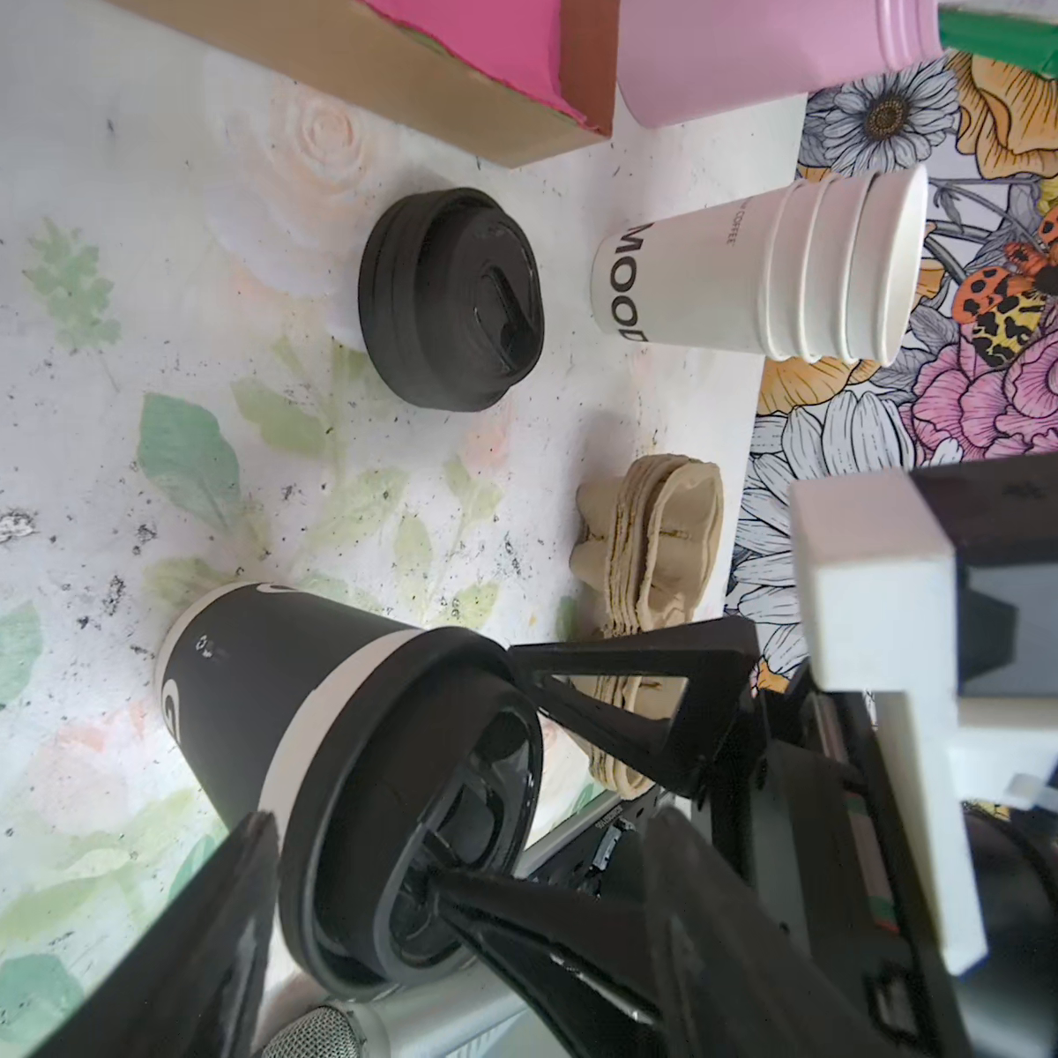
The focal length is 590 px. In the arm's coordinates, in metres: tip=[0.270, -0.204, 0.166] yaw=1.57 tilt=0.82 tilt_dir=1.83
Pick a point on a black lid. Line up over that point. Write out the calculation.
Black lid: pixel (337, 805)
Spot straight below the gripper: (129, 578)
Error right in the picture ≈ 0.003 m
Error up in the picture ≈ -0.020 m
Picture right, in the arm's axes = (cos(yaw), sin(yaw)) = (cos(1.57), sin(1.57)) = (0.001, 1.000)
Picture up, in the arm's axes = (-sin(yaw), cos(yaw)) = (-1.000, 0.001)
Move = error right × picture right + error up × picture up = 0.003 × (0.001, 1.000) + (-0.020) × (-1.000, 0.001) = (0.020, 0.003) m
Goal = tip + move = (0.270, -0.204) + (0.020, 0.003) = (0.290, -0.201) m
Distance to move = √(0.020² + 0.003²) = 0.02022 m
Lined up already (within 0.02 m)? 0.02022 ≥ 0.02, so no
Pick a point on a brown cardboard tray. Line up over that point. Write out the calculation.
Brown cardboard tray: pixel (373, 82)
Spot straight below the gripper: (129, 578)
Error right in the picture ≈ 0.100 m
Error up in the picture ≈ 0.157 m
Picture right, in the arm's axes = (cos(yaw), sin(yaw)) = (cos(1.57), sin(1.57)) = (0.001, 1.000)
Picture up, in the arm's axes = (-sin(yaw), cos(yaw)) = (-1.000, 0.001)
Move = error right × picture right + error up × picture up = 0.100 × (0.001, 1.000) + 0.157 × (-1.000, 0.001) = (-0.157, 0.100) m
Goal = tip + move = (0.270, -0.204) + (-0.157, 0.100) = (0.113, -0.104) m
Distance to move = √((-0.157)² + 0.100²) = 0.186 m
Lined up already (within 0.02 m)? 0.186 ≥ 0.02, so no
